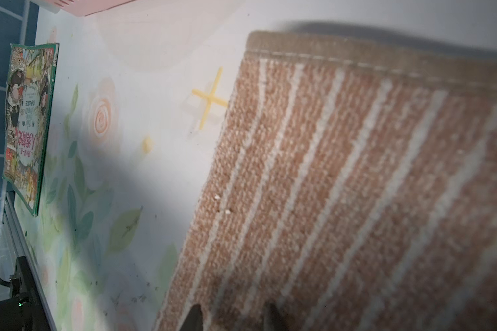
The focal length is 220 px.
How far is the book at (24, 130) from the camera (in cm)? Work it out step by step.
Actual size ≈ 23.1 cm
Edges: (17, 193), (34, 46)
Size in the image = √((34 − 17)² + (193 − 46)²) = 148 px
Depth = focal length × actual size / size in the image = 220 × 23.1 / 148 = 34.3 cm
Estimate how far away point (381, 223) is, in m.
0.070
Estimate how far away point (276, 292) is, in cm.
9.0
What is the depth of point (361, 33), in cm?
7.8
